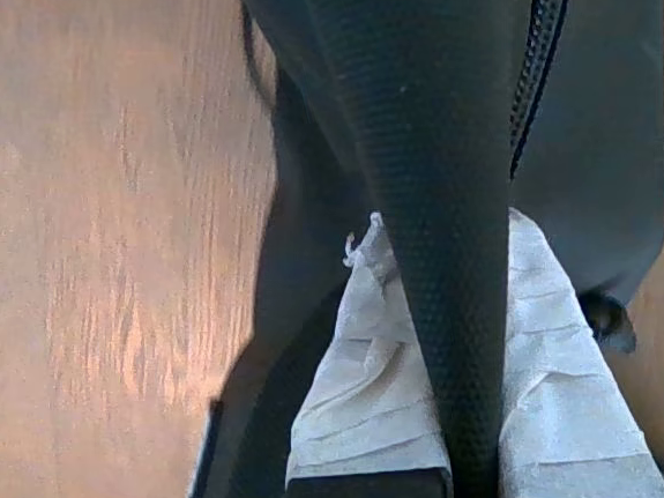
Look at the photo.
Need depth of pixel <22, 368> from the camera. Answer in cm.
Approx. 74.3 cm
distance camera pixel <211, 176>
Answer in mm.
Approx. 706 mm
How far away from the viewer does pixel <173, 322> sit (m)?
Approx. 0.750 m
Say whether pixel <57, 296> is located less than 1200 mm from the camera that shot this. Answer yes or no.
Yes
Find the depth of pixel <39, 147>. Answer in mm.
Approx. 673 mm
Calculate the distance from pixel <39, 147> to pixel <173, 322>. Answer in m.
Approx. 0.205 m
